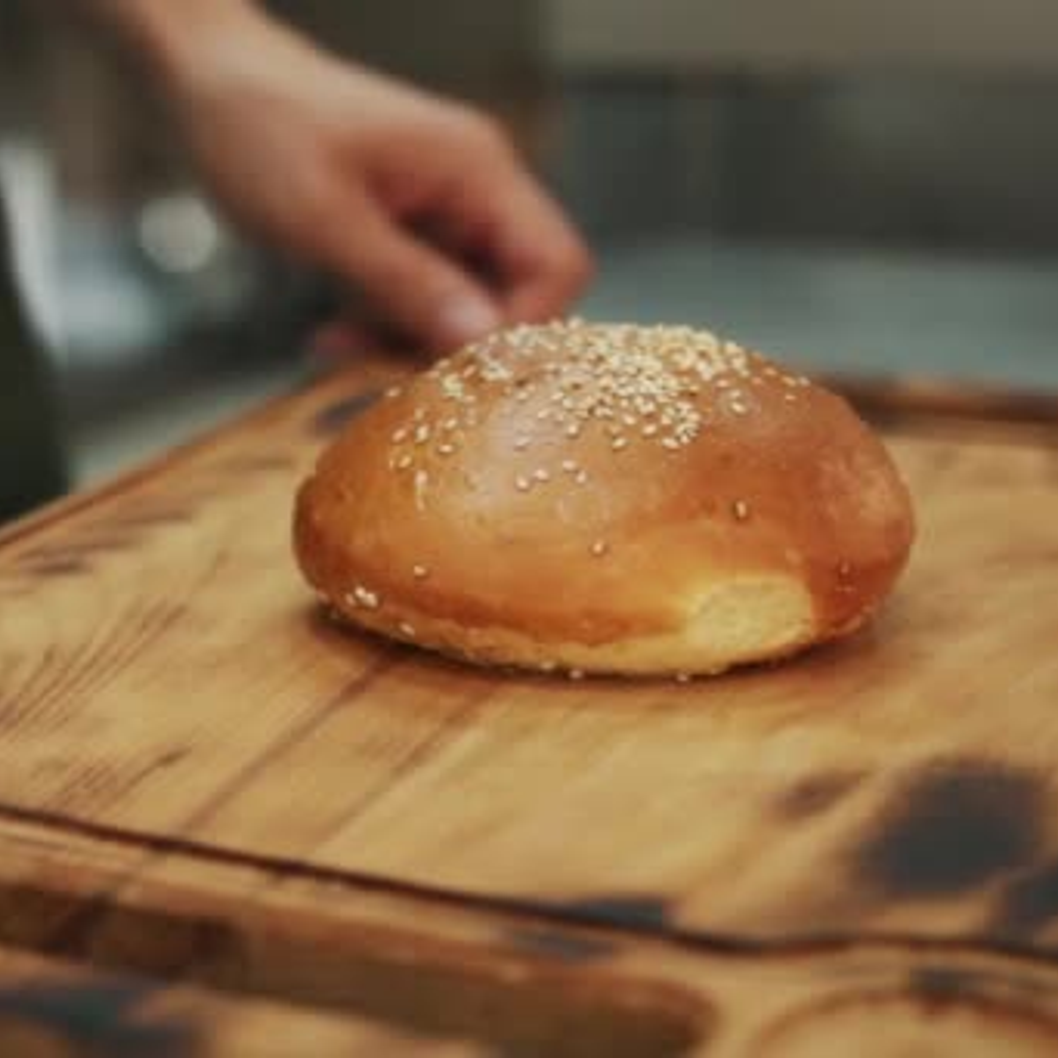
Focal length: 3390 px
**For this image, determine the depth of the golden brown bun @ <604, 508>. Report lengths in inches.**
23.5 in

